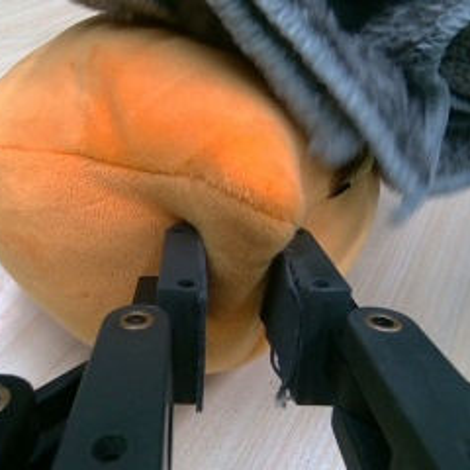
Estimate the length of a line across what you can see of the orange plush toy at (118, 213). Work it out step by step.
Actual span ≈ 8.3 cm
Edge pixels: (45, 309), (234, 61)
Span in the image = √((234 - 45)² + (309 - 61)²) = 312 px
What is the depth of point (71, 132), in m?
0.097
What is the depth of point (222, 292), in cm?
9.5
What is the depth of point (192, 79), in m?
0.107
